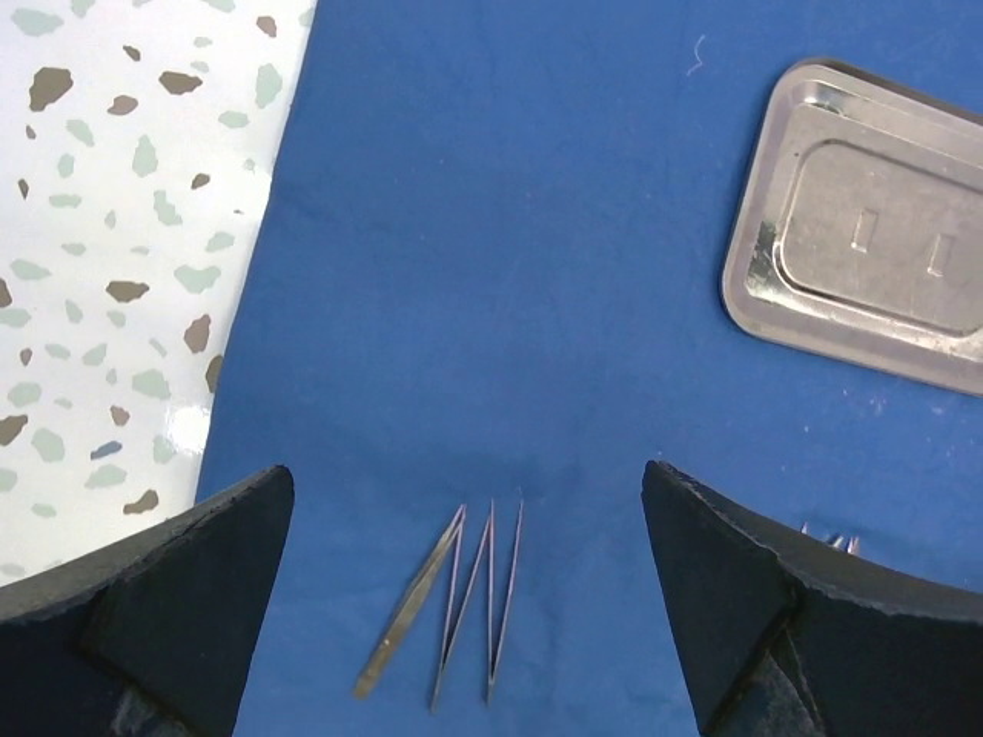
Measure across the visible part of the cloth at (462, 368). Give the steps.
True size ≈ 38.1 cm
Edge pixels: (225, 368), (859, 368)
Size in the image = 859 − 225 = 634 px
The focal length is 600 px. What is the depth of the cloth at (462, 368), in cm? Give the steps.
Depth = focal length × true size ÷ size in the image = 600 × 38.1 ÷ 634 = 36.1 cm
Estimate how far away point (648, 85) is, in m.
0.332
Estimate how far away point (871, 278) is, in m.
0.376
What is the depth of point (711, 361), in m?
0.361
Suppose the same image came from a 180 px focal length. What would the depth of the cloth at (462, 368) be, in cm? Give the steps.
Depth = focal length × true size ÷ size in the image = 180 × 38.1 ÷ 634 = 10.8 cm
